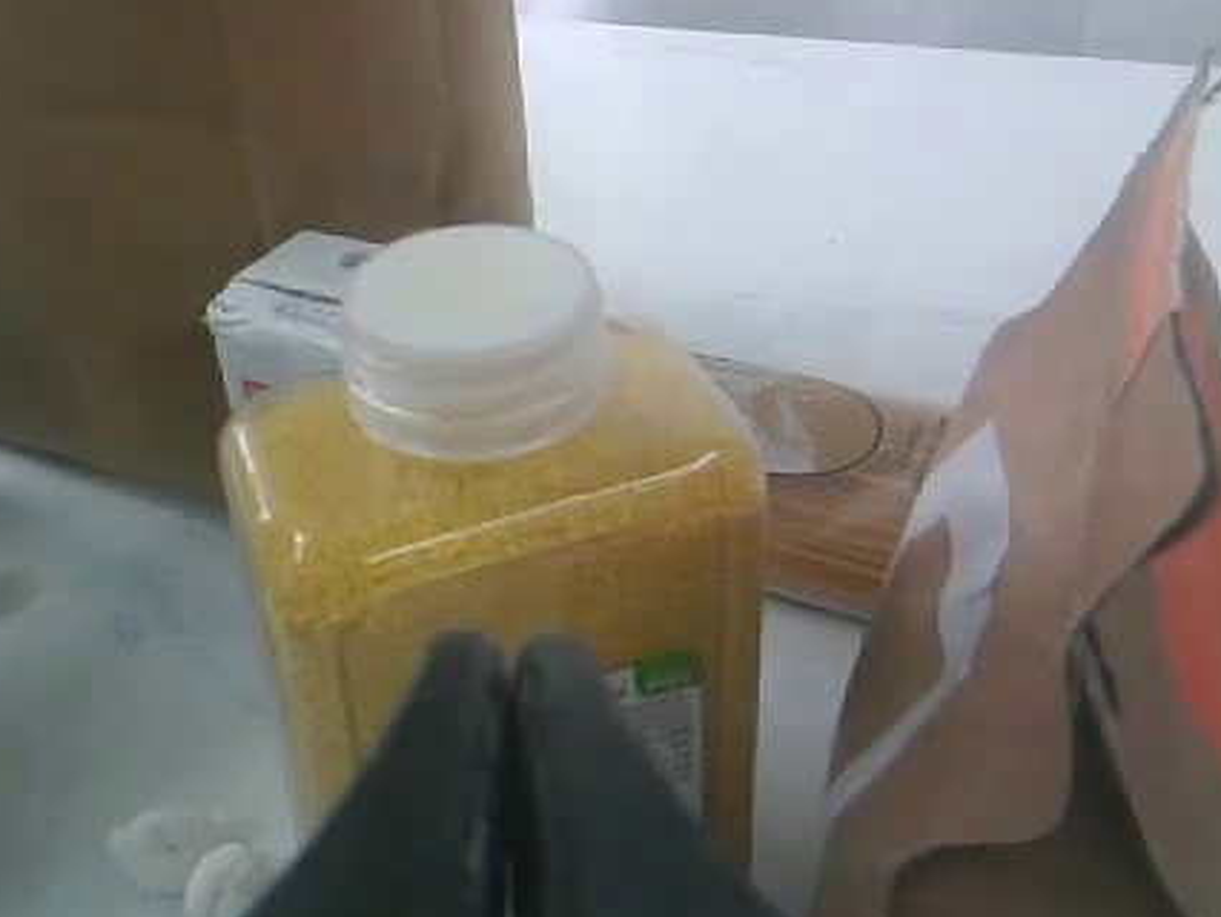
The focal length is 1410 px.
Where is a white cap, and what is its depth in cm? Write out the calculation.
Position in the image: (477, 325)
Edges: (345, 343), (606, 343)
Size in the image = 606 - 345 = 261 px
True size ≈ 3.9 cm
Distance from the camera = focal length × true size / size in the image = 1410 × 3.9 / 261 = 21.1 cm
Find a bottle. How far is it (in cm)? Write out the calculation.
Position in the image: (520, 471)
Edges: (238, 528), (759, 551)
Size in the image = √((759 - 238)² + (551 - 528)²) = 522 px
True size ≈ 8.3 cm
Distance from the camera = focal length × true size / size in the image = 1410 × 8.3 / 522 = 22.4 cm
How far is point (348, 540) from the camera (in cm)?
21.1
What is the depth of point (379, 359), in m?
0.21
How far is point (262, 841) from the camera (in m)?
0.33
